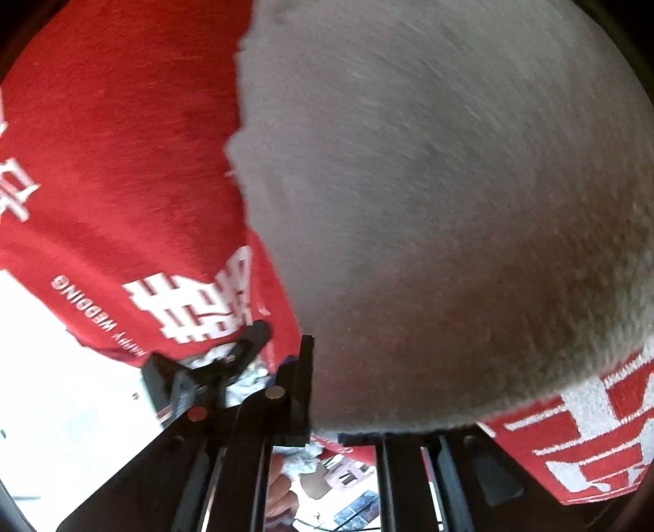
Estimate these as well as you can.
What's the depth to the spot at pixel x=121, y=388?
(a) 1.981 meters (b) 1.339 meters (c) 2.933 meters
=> (a) 1.981 meters
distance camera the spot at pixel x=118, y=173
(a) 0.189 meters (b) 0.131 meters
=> (a) 0.189 meters
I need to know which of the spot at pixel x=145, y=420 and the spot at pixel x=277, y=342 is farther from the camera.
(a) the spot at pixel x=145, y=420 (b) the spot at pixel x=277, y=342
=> (a) the spot at pixel x=145, y=420
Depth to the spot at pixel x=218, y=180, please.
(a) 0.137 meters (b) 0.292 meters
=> (b) 0.292 meters
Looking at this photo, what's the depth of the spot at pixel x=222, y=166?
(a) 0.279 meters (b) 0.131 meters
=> (a) 0.279 meters
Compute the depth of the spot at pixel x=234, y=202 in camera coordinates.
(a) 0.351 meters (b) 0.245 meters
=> (a) 0.351 meters
